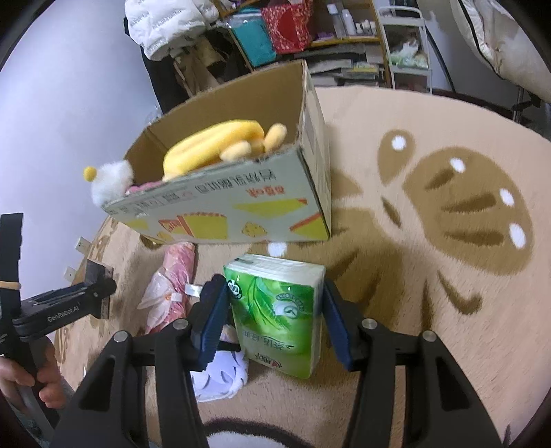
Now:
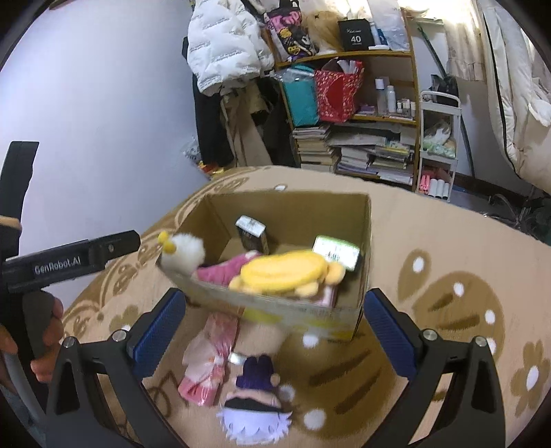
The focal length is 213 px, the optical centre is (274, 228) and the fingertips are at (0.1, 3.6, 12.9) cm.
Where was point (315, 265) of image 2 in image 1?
[242, 123]
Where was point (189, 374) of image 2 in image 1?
[150, 320]
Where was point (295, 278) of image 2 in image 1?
[216, 137]
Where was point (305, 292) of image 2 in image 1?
[232, 154]
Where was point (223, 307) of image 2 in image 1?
[174, 234]
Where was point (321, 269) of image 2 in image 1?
[251, 127]
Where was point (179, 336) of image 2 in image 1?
[145, 285]
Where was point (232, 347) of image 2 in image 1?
[190, 279]
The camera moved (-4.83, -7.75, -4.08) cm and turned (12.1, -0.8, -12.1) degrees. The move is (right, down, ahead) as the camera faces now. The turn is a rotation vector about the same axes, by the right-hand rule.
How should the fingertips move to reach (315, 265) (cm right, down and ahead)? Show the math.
In image 1: (242, 123)
Lens distortion: too large to triangulate
Depth by eye ≈ 18.6 cm
Right of the camera = (x − centre x) × depth / focal length = (315 − 274) × 18.6 / 213 = 3.6 cm
Down from the camera = (y − centre y) × depth / focal length = (265 − 228) × 18.6 / 213 = 3.2 cm
From the fingertips = (right, down, depth) − fingertips = (3.6, 3.2, 18.6) − (0.1, 3.6, 12.9) = (3.5, -0.4, 5.7) cm
Between the fingers? no
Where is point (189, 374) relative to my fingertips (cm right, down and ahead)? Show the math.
In image 1: (150, 320)
Lens distortion: too large to triangulate
Depth by eye ≈ 20.6 cm
Right of the camera ≈ -10.7 cm
Down from the camera ≈ 18.4 cm
From the fingertips = (right, down, depth) − fingertips = (-10.7, 18.4, 20.6) − (0.1, 3.6, 12.9) = (-10.8, 14.8, 7.7) cm
Between the fingers? no
